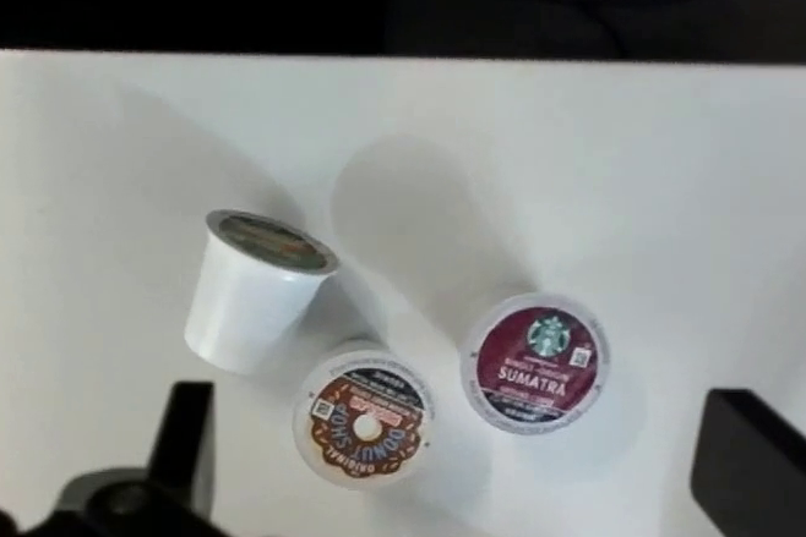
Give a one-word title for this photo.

Coffee

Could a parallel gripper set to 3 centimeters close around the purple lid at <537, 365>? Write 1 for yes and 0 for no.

0

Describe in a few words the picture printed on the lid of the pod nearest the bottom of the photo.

A brown donut with sprinkles

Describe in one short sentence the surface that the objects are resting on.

The objects are resting on a plain, smooth white surface.

